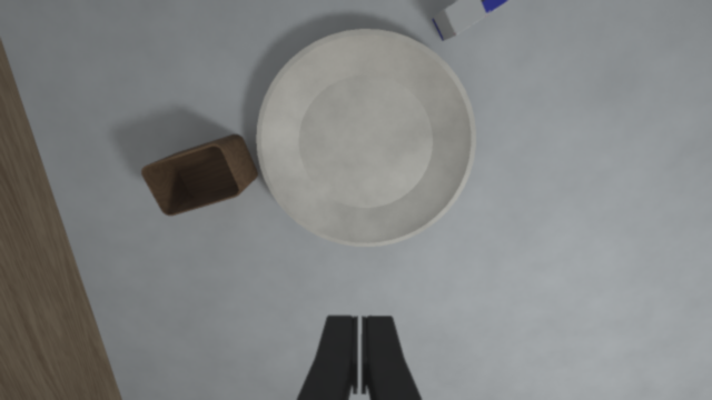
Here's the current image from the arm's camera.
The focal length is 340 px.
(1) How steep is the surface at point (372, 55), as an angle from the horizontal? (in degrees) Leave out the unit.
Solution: 31
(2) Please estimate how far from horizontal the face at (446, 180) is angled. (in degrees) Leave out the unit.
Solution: 33
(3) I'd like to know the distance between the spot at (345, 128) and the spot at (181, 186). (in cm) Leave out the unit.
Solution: 17
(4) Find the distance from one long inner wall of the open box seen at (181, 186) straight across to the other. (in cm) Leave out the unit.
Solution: 5
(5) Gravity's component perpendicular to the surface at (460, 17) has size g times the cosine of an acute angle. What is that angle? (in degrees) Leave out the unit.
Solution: 0
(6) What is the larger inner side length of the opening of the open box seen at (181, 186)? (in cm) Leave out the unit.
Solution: 7
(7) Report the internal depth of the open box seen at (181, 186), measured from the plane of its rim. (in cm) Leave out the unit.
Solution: 5
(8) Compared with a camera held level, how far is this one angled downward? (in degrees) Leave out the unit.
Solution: 69
